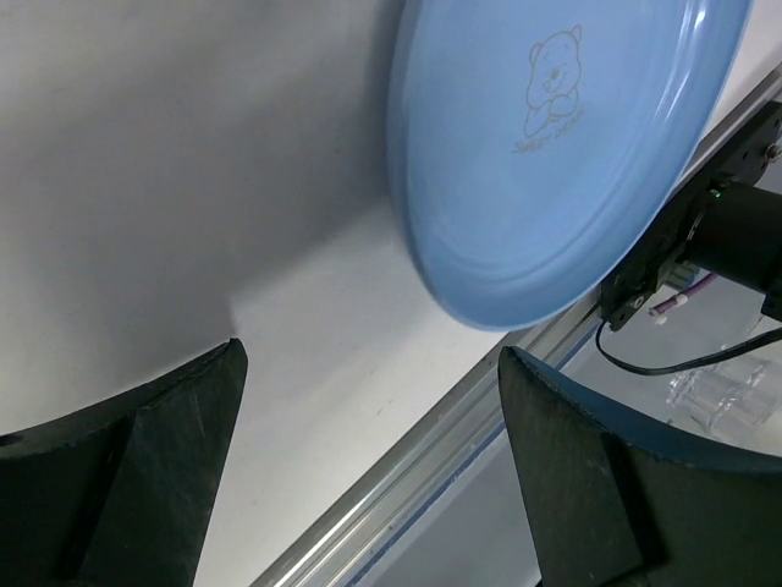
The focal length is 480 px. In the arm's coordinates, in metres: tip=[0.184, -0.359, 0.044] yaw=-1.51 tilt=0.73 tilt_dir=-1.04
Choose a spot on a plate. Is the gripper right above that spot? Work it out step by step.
Plate: pixel (546, 121)
Spot straight below the gripper: (314, 304)
Gap right in the picture ≈ 0.115 m
Gap up in the picture ≈ 0.049 m
Picture right, in the arm's axes = (cos(yaw), sin(yaw)) = (cos(-1.51), sin(-1.51)) = (0.061, -0.998)
Picture up, in the arm's axes = (-sin(yaw), cos(yaw)) = (0.998, 0.061)
Move = gap right * picture right + gap up * picture up = 0.115 * (0.061, -0.998) + 0.049 * (0.998, 0.061) = (0.056, -0.112) m
Target = tip + move = (0.184, -0.359) + (0.056, -0.112) = (0.240, -0.471) m
Length of the move = sqrt(0.056^2 + (-0.112)^2) = 0.125 m
Lined up (within 0.02 m)? 0.125 >= 0.02, so no
